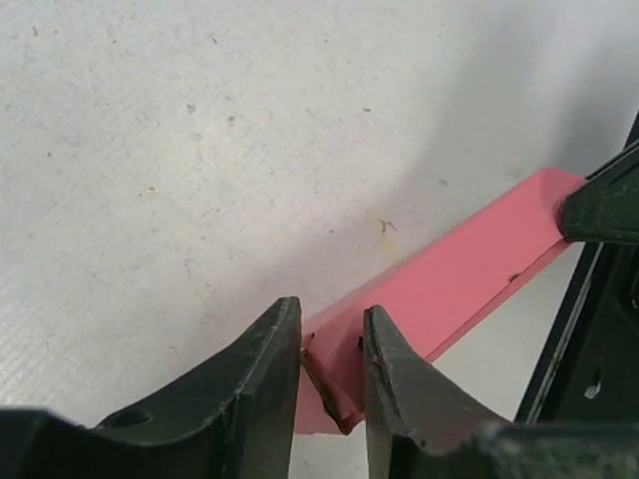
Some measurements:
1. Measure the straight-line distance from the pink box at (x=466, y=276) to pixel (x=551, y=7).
I get 11.2 inches.
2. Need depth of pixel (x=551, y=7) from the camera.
It's roughly 14.6 inches from the lens.
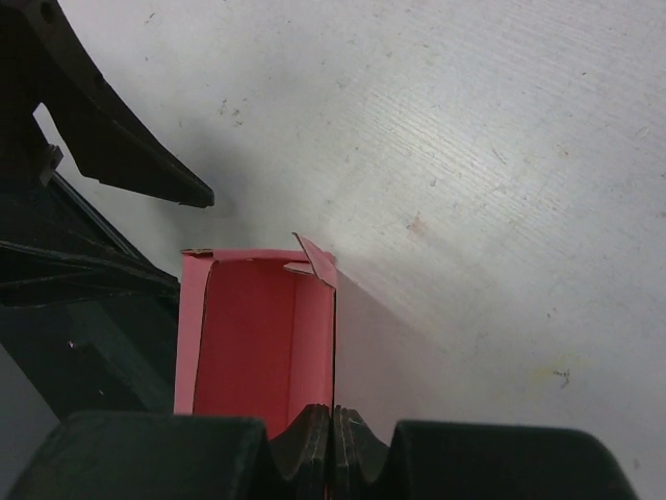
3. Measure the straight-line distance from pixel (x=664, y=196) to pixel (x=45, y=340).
I get 16.1 inches.
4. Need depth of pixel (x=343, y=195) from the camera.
It's roughly 9.1 inches from the lens.
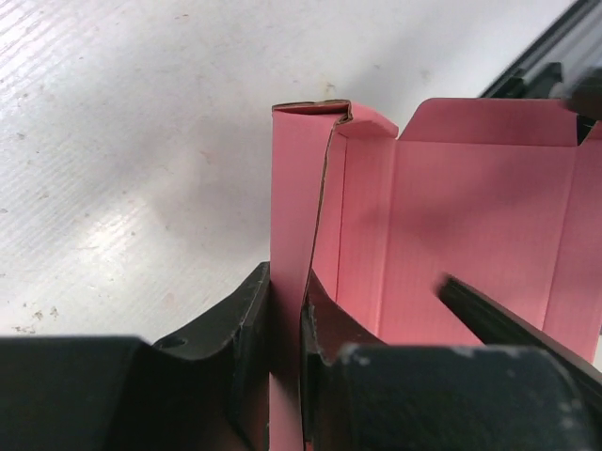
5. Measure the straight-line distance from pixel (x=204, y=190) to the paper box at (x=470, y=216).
I get 6.3 inches.
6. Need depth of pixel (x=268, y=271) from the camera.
It's roughly 5.1 inches from the lens.
